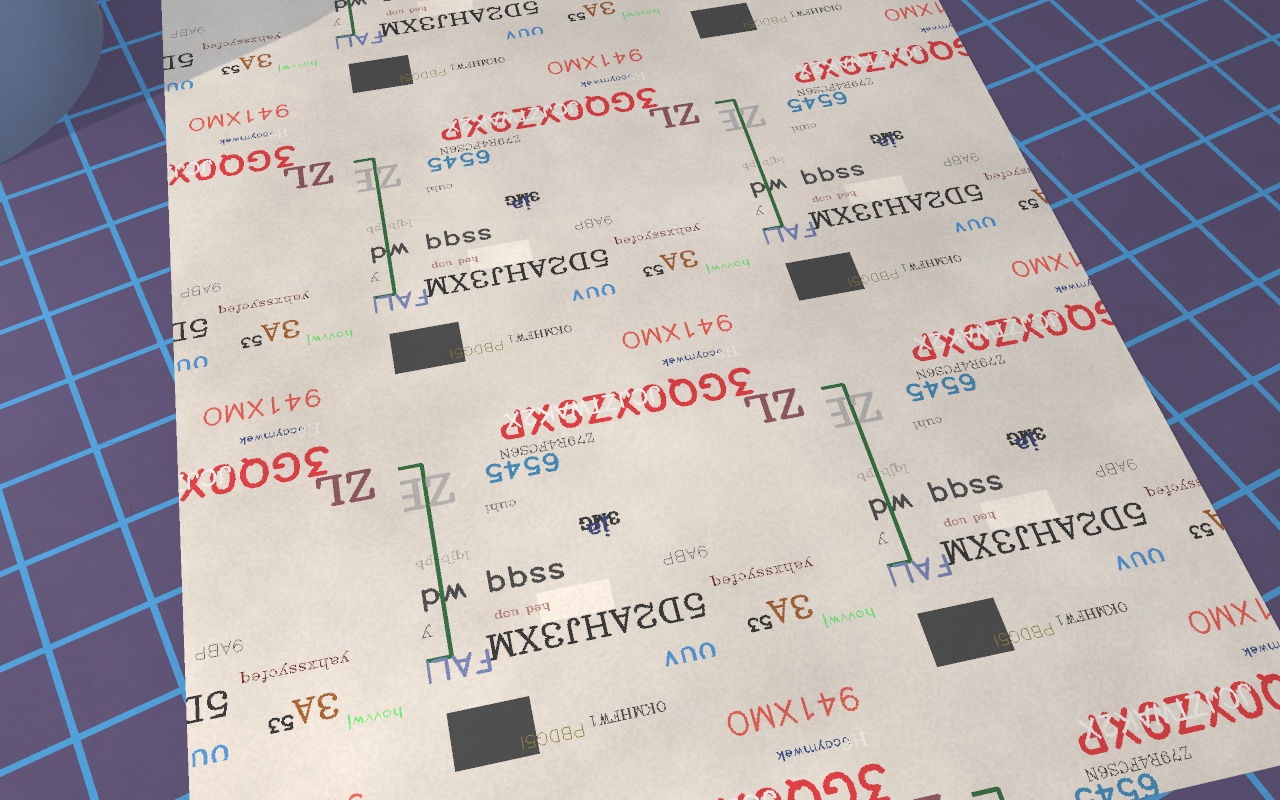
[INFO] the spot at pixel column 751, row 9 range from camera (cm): 38.0
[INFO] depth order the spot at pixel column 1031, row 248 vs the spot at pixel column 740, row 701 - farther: spot at pixel column 1031, row 248
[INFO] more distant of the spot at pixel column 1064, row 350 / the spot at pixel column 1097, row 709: spot at pixel column 1064, row 350
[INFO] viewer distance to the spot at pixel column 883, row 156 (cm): 34.6
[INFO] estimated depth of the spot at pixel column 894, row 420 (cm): 30.0
